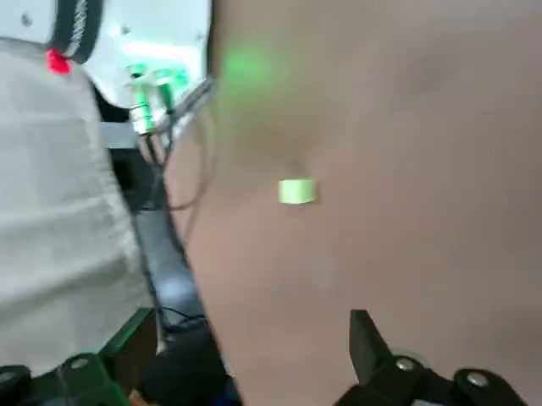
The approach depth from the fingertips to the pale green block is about 18 cm.
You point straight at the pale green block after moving 3 cm right and 5 cm up.
